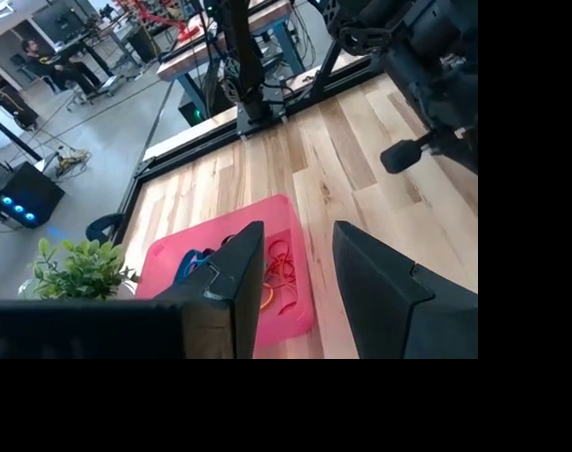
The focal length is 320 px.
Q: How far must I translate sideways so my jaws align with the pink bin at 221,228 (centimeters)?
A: left 9.7 centimeters
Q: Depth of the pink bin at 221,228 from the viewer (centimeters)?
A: 51.5 centimeters
